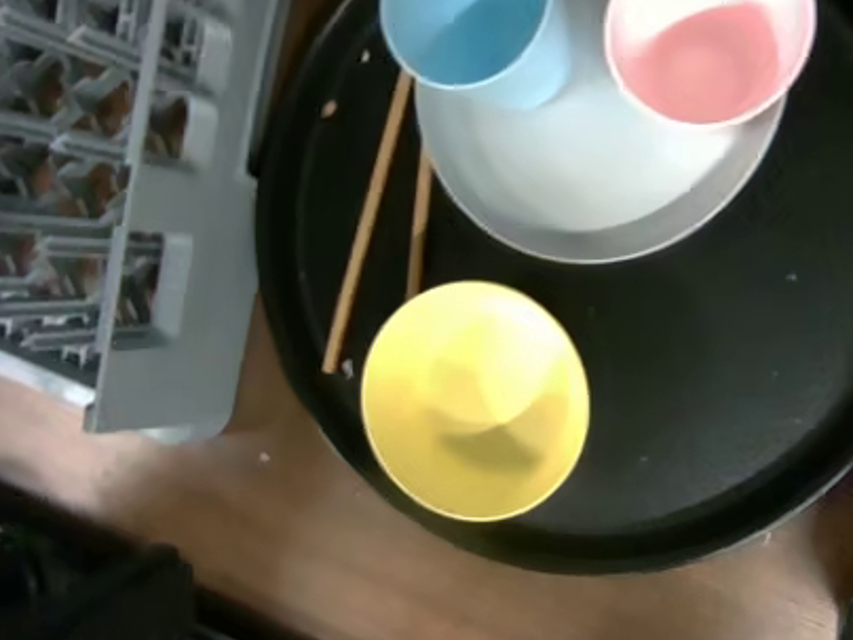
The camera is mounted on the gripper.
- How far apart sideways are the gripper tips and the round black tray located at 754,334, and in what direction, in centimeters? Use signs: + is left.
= -12.0
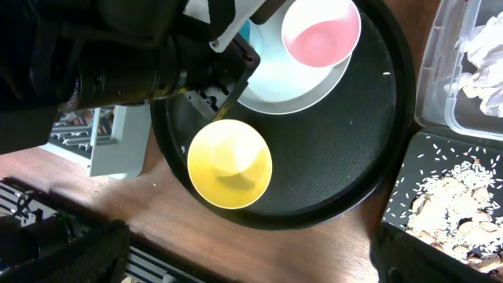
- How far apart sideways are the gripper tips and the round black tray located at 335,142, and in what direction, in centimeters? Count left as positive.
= -11.6
